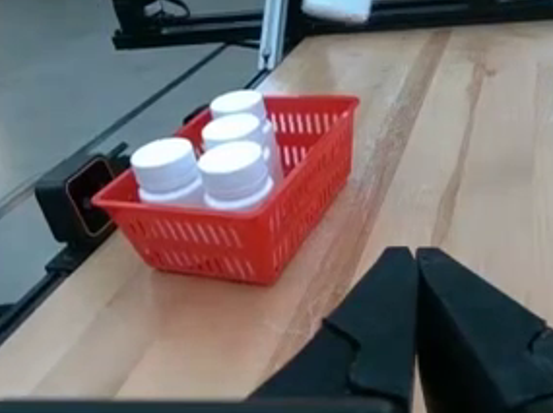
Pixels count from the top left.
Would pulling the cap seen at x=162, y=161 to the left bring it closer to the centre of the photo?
no
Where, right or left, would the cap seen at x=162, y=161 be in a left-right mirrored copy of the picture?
right
